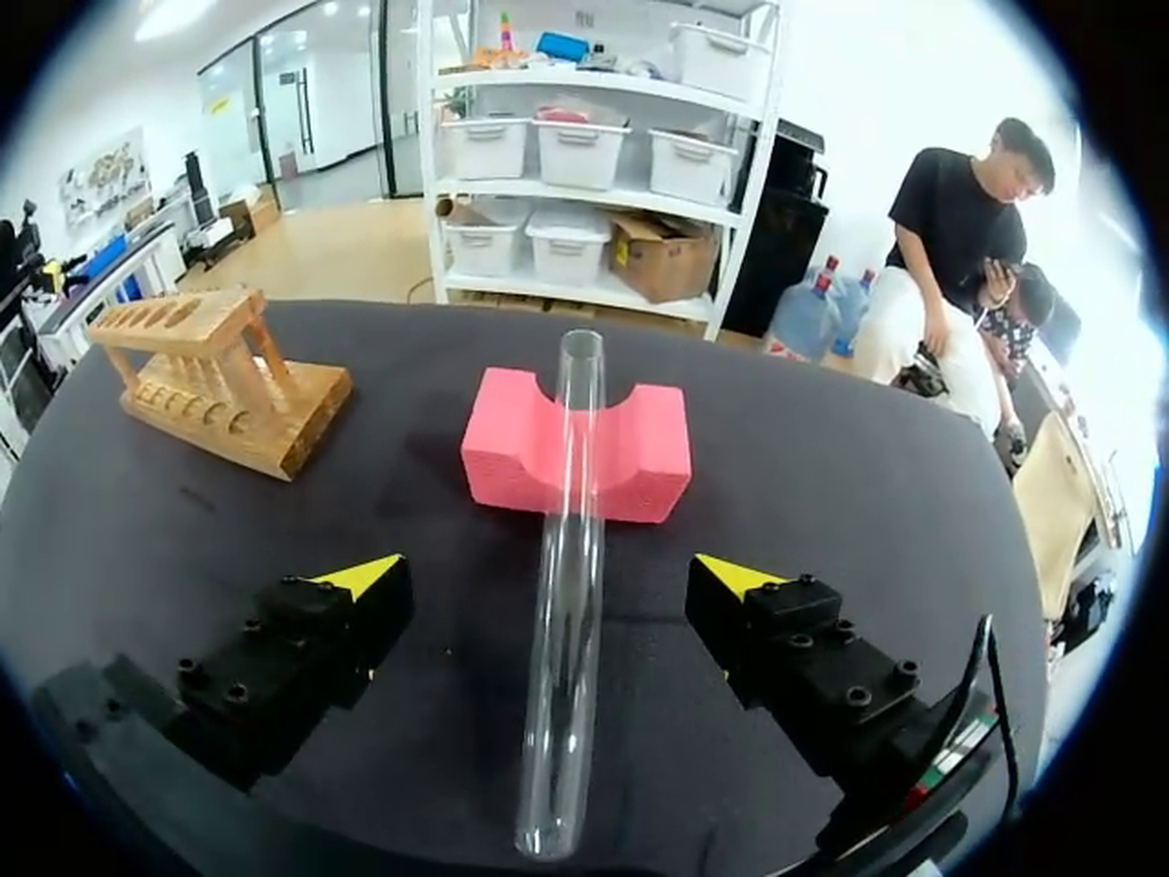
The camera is 14cm above the work surface.
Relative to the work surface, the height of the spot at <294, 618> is 7cm.
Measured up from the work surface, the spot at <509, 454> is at 4cm.
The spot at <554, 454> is 3cm above the work surface.
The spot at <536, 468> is 3cm above the work surface.
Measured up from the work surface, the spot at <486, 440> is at 4cm.
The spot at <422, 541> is 0cm above the work surface.
